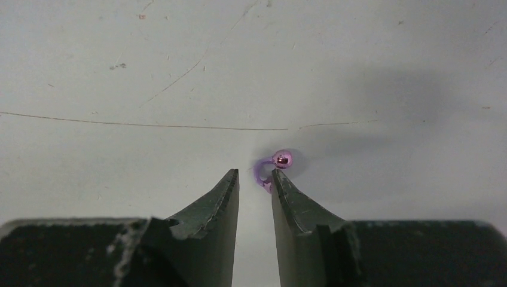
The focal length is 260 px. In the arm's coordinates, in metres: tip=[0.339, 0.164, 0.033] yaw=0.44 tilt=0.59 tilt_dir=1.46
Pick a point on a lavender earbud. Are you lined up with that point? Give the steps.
Lavender earbud: pixel (280, 159)
Going straight down, the gripper lands at: (244, 159)
Offset right in the image ≈ 0.025 m
Offset up in the image ≈ -0.004 m
Image right, in the arm's axes = (cos(yaw), sin(yaw)) = (cos(0.44), sin(0.44)) = (0.905, 0.426)
Image up, in the arm's axes = (-sin(yaw), cos(yaw)) = (-0.426, 0.905)
Move = offset right × image right + offset up × image up = 0.025 × (0.905, 0.426) + (-0.004) × (-0.426, 0.905) = (0.024, 0.007) m
Target = tip + move = (0.339, 0.164) + (0.024, 0.007) = (0.363, 0.171) m
Length of the move = √(0.024² + 0.007²) = 0.025 m
Lined up (within 0.02 m)? 0.025 ≥ 0.02, so no
